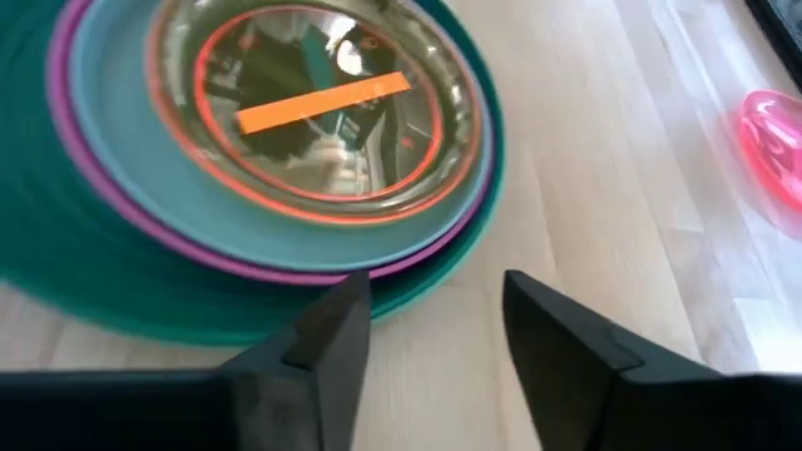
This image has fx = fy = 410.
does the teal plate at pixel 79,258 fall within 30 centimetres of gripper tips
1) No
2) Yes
2
